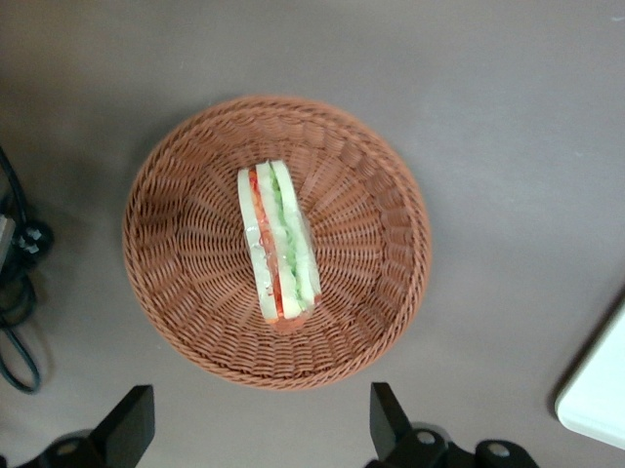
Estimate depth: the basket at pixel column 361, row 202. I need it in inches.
15.0 inches.
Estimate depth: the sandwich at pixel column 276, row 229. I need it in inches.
12.6 inches.
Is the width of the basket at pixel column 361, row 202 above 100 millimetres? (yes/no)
Yes.
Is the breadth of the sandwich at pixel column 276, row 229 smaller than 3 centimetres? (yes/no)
No.
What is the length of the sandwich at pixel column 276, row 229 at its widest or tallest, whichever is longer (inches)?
6.0 inches.
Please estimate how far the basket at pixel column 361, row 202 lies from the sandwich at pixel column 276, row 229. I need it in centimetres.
10.5 centimetres.
